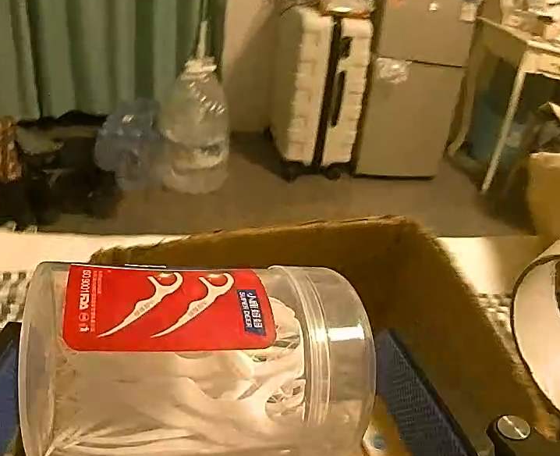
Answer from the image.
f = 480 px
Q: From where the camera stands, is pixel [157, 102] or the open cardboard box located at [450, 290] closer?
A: That would be the open cardboard box located at [450, 290].
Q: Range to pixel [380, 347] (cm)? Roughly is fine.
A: About 12 centimeters.
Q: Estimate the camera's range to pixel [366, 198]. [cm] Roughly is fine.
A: I'd say 181 centimeters.
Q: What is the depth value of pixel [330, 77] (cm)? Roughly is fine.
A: Approximately 161 centimeters.
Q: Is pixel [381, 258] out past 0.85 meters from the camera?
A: Nope
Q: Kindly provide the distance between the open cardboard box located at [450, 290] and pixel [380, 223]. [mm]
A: About 74 millimeters, straight-line.
